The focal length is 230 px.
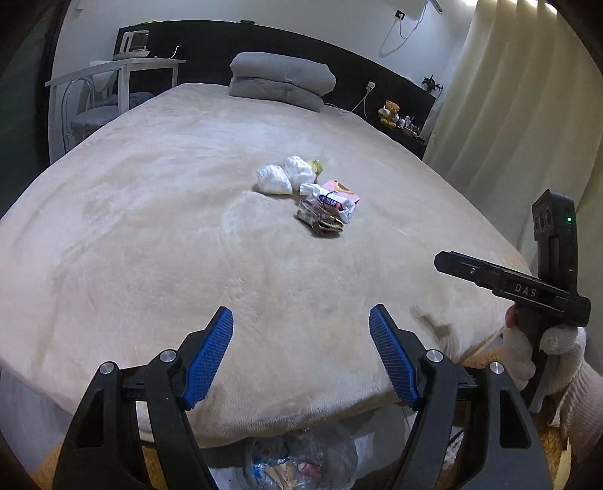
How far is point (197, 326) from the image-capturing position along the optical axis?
0.18m

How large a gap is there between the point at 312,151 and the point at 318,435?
749 millimetres

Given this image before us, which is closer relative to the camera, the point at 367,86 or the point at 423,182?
the point at 423,182

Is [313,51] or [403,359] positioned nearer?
[403,359]

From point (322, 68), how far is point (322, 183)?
136.3 centimetres

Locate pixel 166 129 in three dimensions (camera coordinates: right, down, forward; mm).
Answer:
(-353, -315, 466)

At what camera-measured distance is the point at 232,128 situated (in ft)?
1.93

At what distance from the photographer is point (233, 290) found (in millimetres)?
215

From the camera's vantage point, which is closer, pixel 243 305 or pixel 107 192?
pixel 243 305

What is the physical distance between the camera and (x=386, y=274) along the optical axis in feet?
0.99

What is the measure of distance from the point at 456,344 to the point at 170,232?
416 mm

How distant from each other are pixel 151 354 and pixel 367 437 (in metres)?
0.67

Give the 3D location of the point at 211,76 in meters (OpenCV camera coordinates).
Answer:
(-0.722, -1.370, 1.342)

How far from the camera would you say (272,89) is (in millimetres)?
1190

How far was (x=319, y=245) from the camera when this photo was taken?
298 mm

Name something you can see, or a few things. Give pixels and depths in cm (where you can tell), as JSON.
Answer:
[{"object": "cream bed", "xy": [151, 234], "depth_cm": 20.9}, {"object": "clear plastic bag", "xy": [302, 460]}, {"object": "teddy bear", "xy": [390, 113], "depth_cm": 178.9}]

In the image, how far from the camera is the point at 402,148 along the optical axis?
3.712 feet

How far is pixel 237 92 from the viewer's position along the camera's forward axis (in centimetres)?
116.7
